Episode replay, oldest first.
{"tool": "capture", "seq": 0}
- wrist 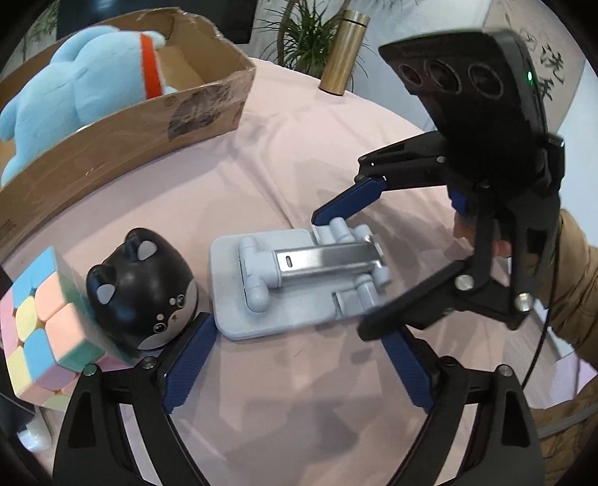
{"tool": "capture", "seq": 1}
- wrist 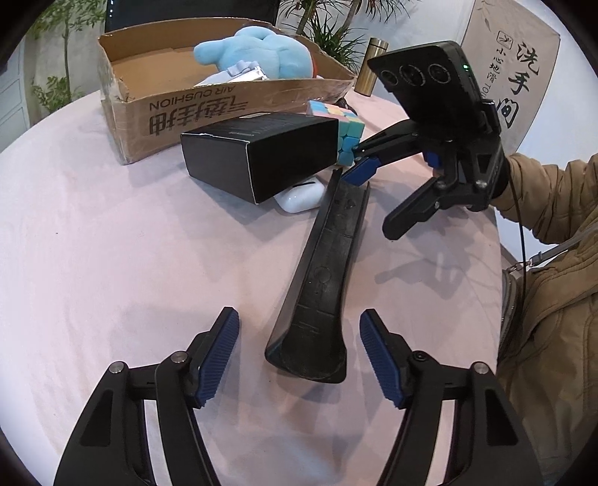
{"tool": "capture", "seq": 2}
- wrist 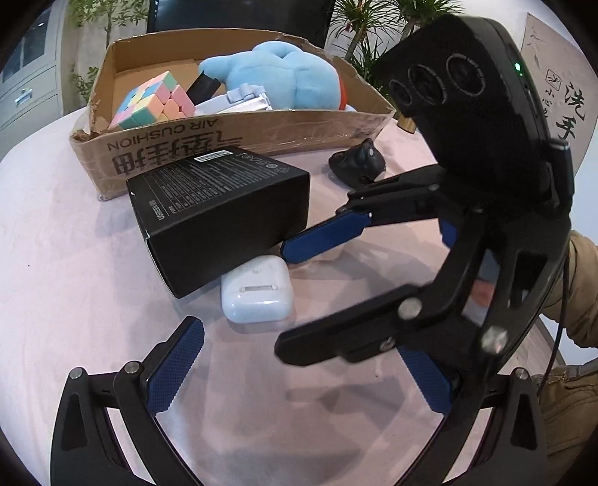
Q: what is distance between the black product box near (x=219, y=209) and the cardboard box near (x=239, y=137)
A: About 11.5 cm apart.
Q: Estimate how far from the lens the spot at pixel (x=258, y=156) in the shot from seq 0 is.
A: 22.3 cm.
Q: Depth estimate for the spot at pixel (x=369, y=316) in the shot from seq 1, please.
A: It's 11.3 cm away.
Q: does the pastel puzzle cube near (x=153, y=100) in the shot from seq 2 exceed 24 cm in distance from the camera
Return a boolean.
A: false
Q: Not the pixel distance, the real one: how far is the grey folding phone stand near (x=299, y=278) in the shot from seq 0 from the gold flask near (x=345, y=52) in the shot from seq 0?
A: Roughly 49.2 cm.
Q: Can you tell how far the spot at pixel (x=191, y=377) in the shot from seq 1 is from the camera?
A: I'd estimate 6.5 cm.
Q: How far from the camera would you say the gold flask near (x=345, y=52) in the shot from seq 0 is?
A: About 34.7 cm from the camera.
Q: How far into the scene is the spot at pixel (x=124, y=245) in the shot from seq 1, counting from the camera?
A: Depth: 14.1 cm.
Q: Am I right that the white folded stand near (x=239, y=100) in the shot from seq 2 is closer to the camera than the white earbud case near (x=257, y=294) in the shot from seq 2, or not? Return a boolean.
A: false
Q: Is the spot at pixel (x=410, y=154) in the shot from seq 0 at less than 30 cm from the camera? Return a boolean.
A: true
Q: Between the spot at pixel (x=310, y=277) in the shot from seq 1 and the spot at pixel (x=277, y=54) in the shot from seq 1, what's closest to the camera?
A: The spot at pixel (x=310, y=277) in the shot from seq 1, I think.
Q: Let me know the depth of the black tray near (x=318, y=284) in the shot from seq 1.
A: Its depth is about 13.8 cm.
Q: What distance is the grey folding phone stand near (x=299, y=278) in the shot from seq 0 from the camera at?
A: About 13.2 cm.
